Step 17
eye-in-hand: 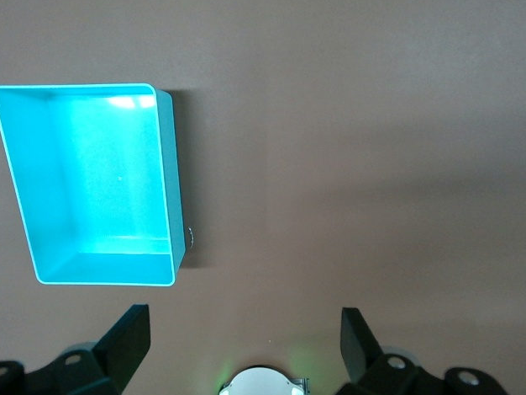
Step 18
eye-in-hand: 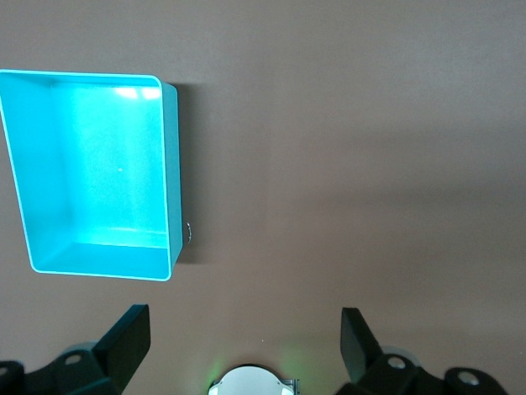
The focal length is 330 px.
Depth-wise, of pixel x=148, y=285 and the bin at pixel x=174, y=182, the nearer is the bin at pixel x=174, y=182.
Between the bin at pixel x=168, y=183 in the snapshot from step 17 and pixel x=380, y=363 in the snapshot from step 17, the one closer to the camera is pixel x=380, y=363 in the snapshot from step 17.
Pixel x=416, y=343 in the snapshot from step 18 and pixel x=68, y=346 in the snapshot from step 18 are 752 millimeters apart.
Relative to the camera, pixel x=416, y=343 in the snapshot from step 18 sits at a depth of 669 millimeters.
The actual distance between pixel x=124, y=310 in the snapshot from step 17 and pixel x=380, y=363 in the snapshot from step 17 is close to 688 millimeters.
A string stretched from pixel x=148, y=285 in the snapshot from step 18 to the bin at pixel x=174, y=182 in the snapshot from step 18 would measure 240 millimeters.
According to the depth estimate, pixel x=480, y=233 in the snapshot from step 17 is 603 millimeters from the camera.
